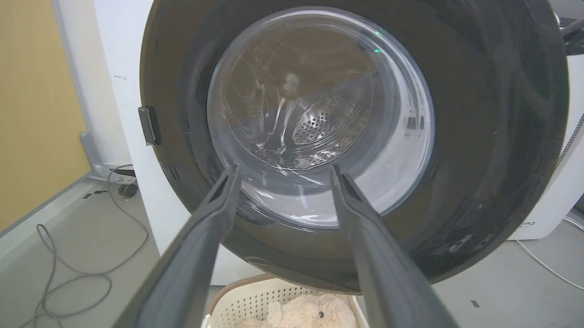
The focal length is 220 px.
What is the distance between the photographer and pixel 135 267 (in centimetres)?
63.9

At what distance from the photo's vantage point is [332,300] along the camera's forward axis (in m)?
0.41

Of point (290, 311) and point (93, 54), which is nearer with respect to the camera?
point (290, 311)

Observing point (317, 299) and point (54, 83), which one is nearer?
point (317, 299)

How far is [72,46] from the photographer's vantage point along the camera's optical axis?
0.76 meters

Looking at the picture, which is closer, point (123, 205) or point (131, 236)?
point (131, 236)

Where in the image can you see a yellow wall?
(37, 113)

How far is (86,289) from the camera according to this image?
1.869ft

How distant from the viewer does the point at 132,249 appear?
2.265 ft

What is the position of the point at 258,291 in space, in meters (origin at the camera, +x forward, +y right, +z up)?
(0.470, -0.066, -0.286)

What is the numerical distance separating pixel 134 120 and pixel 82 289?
0.55 metres

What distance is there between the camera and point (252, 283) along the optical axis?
0.46m

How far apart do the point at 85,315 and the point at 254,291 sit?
0.44m

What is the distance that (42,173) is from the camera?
0.73 m

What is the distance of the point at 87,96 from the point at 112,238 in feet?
1.86

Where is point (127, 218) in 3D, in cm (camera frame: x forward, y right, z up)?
(80.9, -59.5, -22.7)

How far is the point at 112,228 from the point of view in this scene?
0.76 m

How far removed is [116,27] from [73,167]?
2.722 ft
